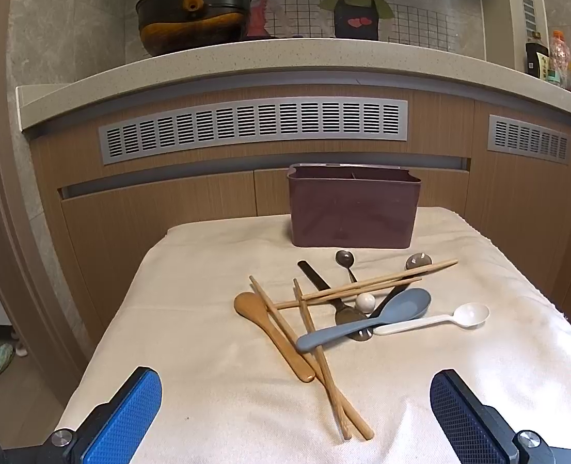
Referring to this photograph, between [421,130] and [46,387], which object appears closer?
[421,130]

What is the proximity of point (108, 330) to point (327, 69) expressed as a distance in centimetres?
51.4

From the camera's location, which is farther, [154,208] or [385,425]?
[154,208]

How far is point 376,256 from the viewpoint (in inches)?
16.98

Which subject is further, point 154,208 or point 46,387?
point 46,387

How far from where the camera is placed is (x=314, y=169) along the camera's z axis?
49.1 cm

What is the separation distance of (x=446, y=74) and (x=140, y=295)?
24.42 inches

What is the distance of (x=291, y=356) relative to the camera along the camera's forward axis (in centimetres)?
26.1

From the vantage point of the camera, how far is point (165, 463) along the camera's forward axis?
16.1cm

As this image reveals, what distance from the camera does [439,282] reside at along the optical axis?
359 millimetres

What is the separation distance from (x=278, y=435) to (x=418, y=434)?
0.101 meters

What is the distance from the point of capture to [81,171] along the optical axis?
1.830 ft

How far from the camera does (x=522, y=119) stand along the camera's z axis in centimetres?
52.8

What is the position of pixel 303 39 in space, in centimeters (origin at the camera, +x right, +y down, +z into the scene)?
(2.7, -32.7, 46.6)

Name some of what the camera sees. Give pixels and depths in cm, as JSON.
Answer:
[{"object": "brown bin", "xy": [353, 208], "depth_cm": 43.1}, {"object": "white spoon", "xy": [436, 320], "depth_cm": 28.6}, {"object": "wooden spoon", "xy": [276, 337], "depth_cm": 28.5}, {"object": "blue spoon", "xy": [366, 324], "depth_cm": 28.4}]

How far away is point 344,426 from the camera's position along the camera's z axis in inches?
7.43

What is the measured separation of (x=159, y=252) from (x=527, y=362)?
0.516 meters

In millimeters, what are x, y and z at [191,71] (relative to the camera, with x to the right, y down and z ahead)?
(-160, -279, 481)
